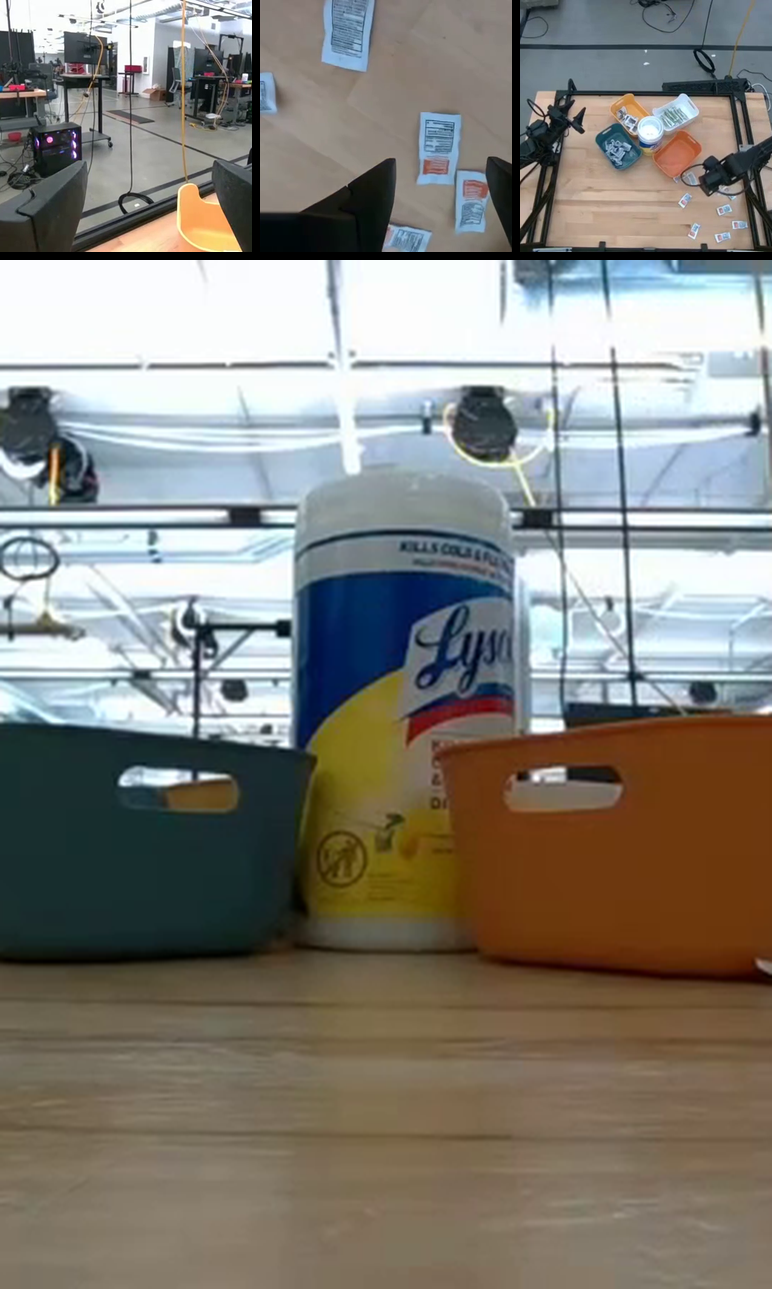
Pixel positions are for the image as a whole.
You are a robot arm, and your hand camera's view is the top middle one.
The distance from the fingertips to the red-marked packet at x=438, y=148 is 68 mm.
